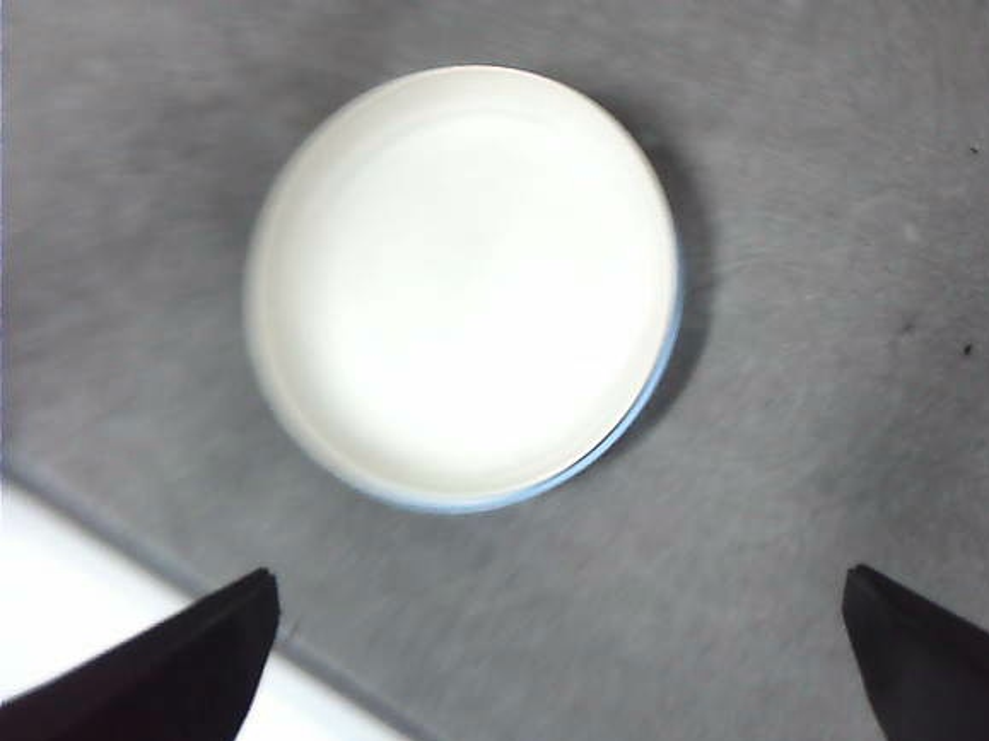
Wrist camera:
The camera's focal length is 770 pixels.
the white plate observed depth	370 millimeters
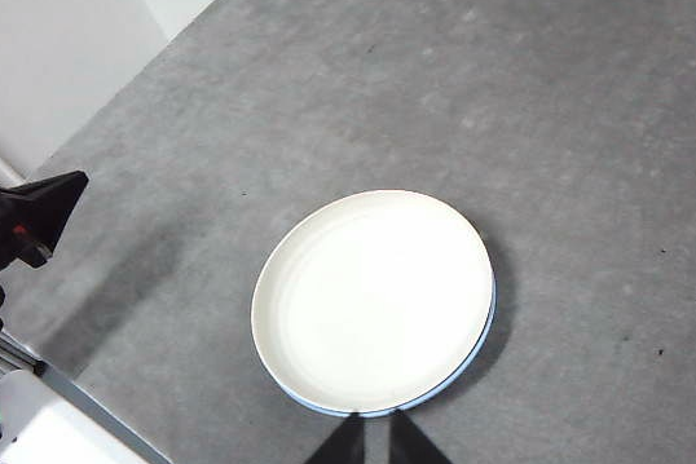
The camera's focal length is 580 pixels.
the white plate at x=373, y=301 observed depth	490 millimeters
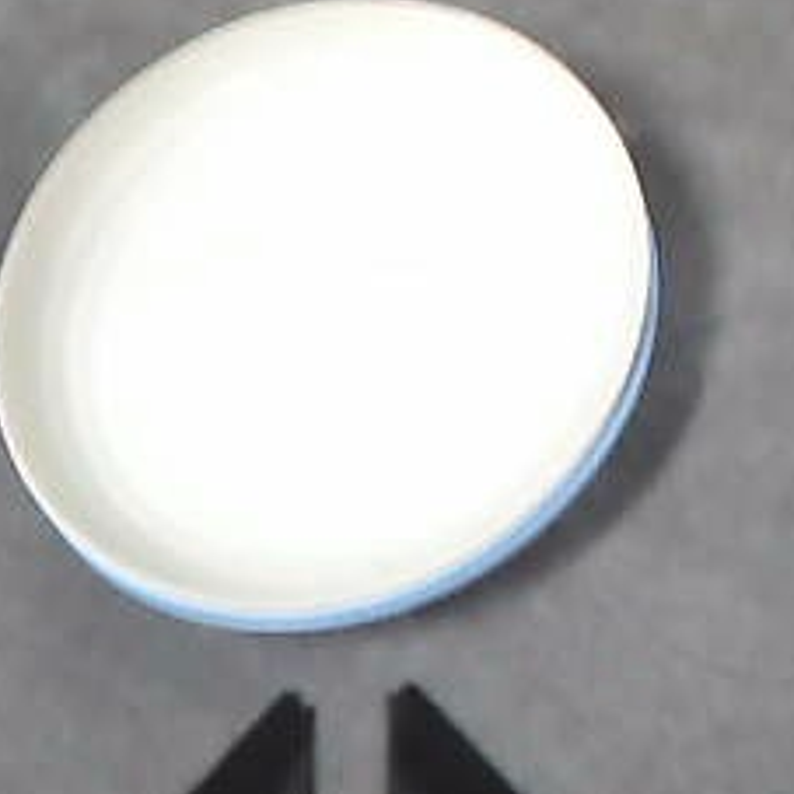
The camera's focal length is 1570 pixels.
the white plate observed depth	487 millimeters
